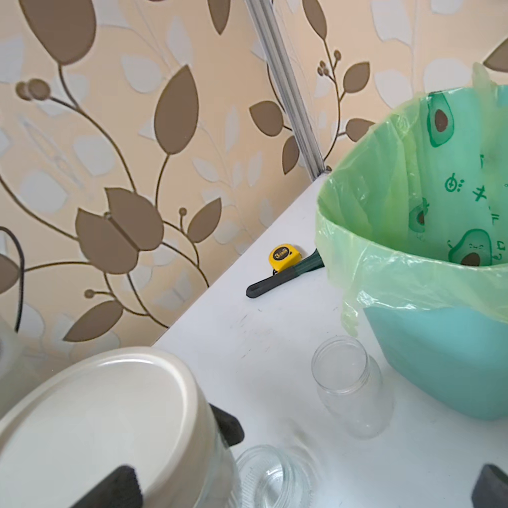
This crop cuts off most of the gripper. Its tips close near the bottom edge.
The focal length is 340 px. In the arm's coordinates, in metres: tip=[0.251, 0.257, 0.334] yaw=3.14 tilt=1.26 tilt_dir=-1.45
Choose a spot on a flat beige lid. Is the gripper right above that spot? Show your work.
Flat beige lid: pixel (83, 446)
Spot straight below the gripper: below the picture
Error right in the picture: about -0.083 m
Error up in the picture: about 0.017 m
Picture right, in the arm's axes = (cos(yaw), sin(yaw)) = (cos(3.14), sin(3.14)) = (-1.000, 0.002)
Picture up, in the arm's axes = (-sin(yaw), cos(yaw)) = (-0.002, -1.000)
Move = error right * picture right + error up * picture up = -0.083 * (-1.000, 0.002) + 0.017 * (-0.002, -1.000) = (0.083, -0.017) m
Target = tip + move = (0.251, 0.257) + (0.083, -0.017) = (0.334, 0.240) m
Length of the move = sqrt(0.083^2 + (-0.017)^2) = 0.085 m
Lined up (within 0.02 m)? 0.085 >= 0.02, so no
